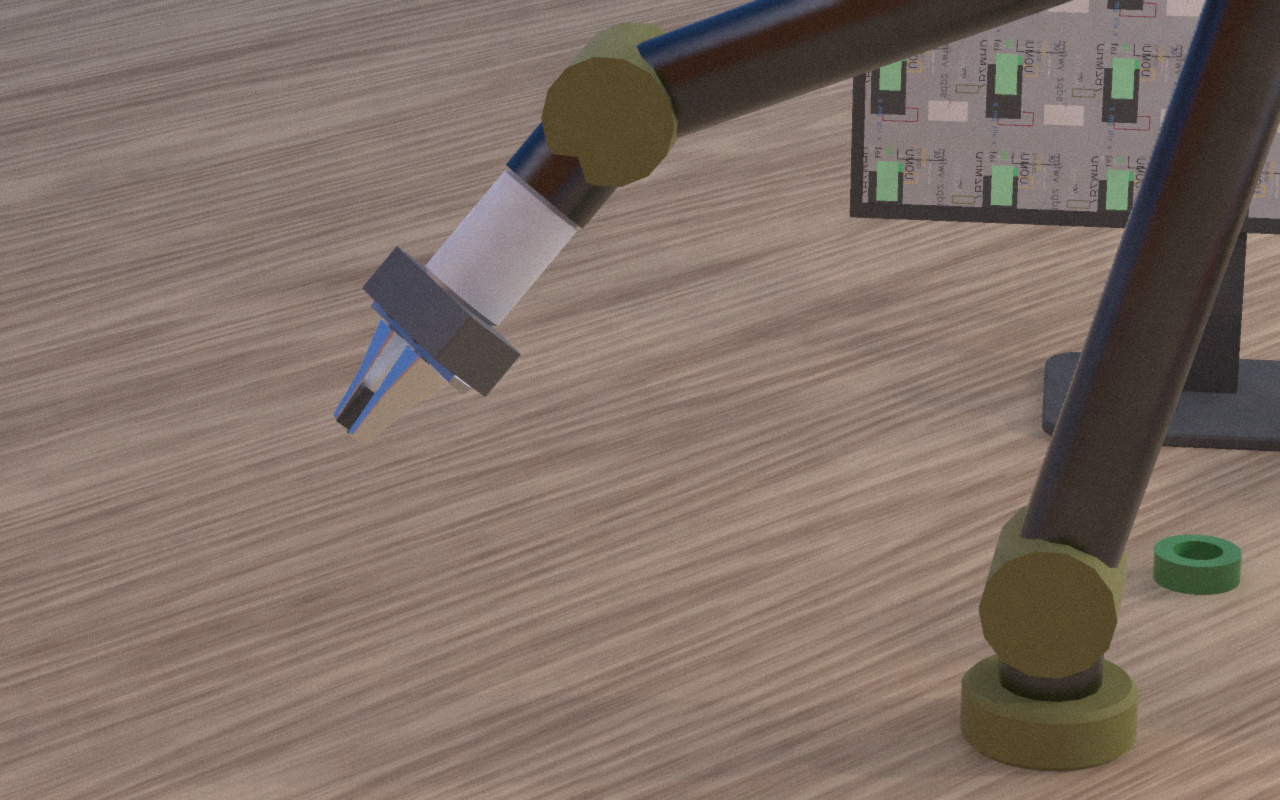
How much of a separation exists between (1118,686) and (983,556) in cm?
28.7

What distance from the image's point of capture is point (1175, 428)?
254.8cm

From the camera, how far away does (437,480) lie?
2.474m

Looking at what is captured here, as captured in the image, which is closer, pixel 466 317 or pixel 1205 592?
pixel 466 317

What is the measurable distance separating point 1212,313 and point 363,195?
0.827 meters

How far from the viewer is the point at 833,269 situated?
114.93 inches

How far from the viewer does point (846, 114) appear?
132.25 inches

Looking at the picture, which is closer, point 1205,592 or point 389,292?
point 389,292

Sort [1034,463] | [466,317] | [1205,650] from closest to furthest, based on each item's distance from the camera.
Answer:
[466,317]
[1205,650]
[1034,463]

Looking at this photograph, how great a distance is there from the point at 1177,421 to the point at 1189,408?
0.030m

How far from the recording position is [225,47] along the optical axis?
358.2 centimetres

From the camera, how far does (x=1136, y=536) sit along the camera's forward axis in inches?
93.88

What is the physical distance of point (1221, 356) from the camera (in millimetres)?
2608

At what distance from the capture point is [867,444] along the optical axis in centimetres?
254.4

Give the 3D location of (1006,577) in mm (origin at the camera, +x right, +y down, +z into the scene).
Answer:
(203, 98, 2023)

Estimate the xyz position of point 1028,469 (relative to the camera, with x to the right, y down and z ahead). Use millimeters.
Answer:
(265, 47, 2499)

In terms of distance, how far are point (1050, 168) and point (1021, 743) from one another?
0.635 m

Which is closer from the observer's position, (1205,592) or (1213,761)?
(1213,761)

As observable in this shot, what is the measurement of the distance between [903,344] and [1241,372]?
25.6 centimetres

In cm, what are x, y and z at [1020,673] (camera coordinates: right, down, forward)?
(21.4, 15.4, 205.8)

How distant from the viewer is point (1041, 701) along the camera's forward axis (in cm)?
205.6

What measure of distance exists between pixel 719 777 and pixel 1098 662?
0.224m

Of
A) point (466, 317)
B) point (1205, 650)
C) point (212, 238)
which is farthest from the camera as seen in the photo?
point (212, 238)
